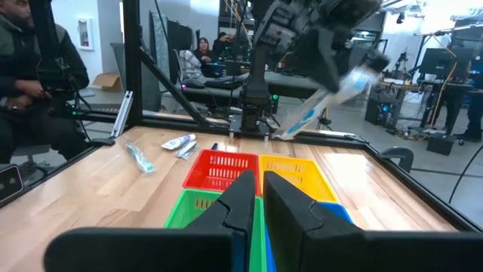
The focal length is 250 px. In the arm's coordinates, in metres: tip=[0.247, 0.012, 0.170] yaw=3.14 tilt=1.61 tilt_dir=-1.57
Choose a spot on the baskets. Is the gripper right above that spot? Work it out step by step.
Baskets: at (296, 169)
Spot straight below the gripper: below the picture
Error right in the picture ~ 0.115 m
Error up in the picture ~ 0.349 m
Picture right, in the arm's axes = (cos(yaw), sin(yaw)) = (cos(3.14), sin(3.14)) = (-1.000, 0.002)
Picture up, in the arm's axes = (-sin(yaw), cos(yaw)) = (-0.002, -1.000)
Move = error right * picture right + error up * picture up = 0.115 * (-1.000, 0.002) + 0.349 * (-0.002, -1.000) = (-0.116, -0.349) m
Target = tip + move = (0.247, 0.012) + (-0.116, -0.349) = (0.131, -0.337) m
Distance to move = sqrt((-0.116)**2 + (-0.349)**2) = 0.368 m
Lined up (within 0.02 m)? 0.368 >= 0.02, so no
